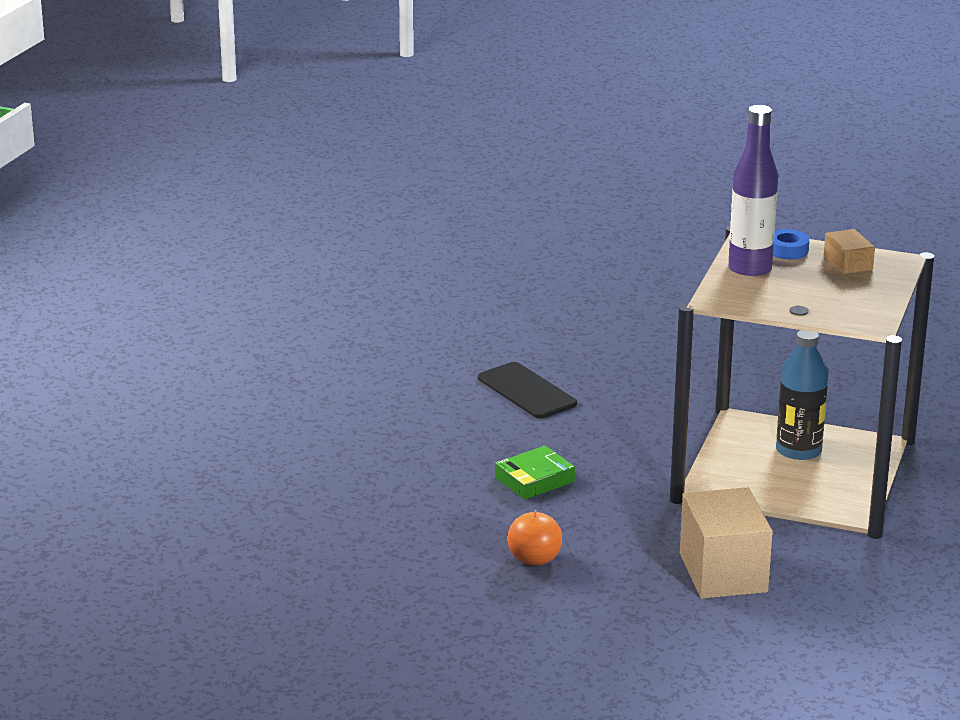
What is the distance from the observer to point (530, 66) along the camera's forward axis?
184.51 inches

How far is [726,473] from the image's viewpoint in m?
3.239

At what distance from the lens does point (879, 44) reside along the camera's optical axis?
4.807 m

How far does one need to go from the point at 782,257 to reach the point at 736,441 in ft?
0.973

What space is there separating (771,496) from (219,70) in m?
1.910

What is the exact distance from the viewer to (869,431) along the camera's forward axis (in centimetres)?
334.6

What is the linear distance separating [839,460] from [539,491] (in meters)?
0.436

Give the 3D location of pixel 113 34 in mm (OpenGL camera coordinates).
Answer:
(-772, 685, -4848)

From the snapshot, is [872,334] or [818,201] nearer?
[872,334]

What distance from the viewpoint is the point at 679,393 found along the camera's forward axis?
10.171 feet

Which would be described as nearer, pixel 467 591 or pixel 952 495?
pixel 467 591

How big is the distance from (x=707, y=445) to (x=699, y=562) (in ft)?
1.229

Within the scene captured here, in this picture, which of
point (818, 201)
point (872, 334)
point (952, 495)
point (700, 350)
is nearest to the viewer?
point (872, 334)

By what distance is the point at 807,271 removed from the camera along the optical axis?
3.149 meters

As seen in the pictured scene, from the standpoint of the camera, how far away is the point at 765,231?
310.9 centimetres

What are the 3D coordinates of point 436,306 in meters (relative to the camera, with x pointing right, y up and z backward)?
(-0.070, 0.086, -3.718)

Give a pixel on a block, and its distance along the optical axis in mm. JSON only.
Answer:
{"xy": [849, 251], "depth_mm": 3125}

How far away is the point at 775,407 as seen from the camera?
3424mm
